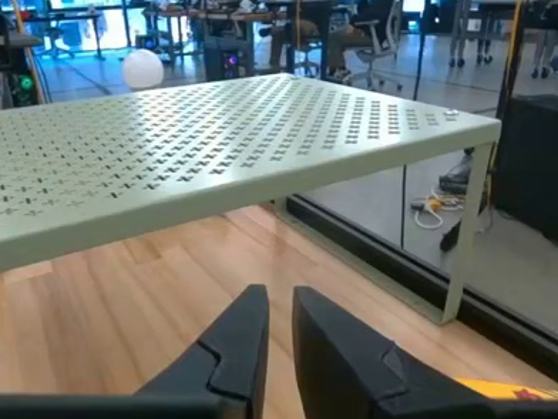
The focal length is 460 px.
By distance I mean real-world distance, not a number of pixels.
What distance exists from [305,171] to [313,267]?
216 millimetres

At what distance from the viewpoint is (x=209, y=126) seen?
28.1cm

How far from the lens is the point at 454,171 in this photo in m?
2.96

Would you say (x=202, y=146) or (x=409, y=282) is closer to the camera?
(x=202, y=146)

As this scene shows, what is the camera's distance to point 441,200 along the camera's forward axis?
271.0 cm

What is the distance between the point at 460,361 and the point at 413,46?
5.42 metres

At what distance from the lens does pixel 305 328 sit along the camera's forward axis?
94mm

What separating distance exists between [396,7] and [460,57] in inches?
41.68

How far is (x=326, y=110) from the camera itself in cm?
31.5

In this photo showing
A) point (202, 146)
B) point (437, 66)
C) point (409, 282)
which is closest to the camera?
point (202, 146)

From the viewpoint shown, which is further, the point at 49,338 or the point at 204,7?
the point at 204,7

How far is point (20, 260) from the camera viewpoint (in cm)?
15.6

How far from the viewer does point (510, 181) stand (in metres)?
2.41

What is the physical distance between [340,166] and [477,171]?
0.412 ft

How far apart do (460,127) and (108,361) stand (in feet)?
0.89

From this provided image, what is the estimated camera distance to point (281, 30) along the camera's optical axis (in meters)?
4.77

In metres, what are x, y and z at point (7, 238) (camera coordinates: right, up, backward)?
(-0.094, -0.010, -0.152)

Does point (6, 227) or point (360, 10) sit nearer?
point (6, 227)

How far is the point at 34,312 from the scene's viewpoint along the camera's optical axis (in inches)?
13.89

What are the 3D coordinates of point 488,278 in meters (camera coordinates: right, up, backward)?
(0.860, -0.287, -1.957)

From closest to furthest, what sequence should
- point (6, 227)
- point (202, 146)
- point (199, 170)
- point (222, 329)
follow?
1. point (222, 329)
2. point (6, 227)
3. point (199, 170)
4. point (202, 146)

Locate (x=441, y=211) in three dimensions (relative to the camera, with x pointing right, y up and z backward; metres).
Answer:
(0.875, -0.015, -2.571)

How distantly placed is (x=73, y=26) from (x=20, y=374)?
187.67 inches
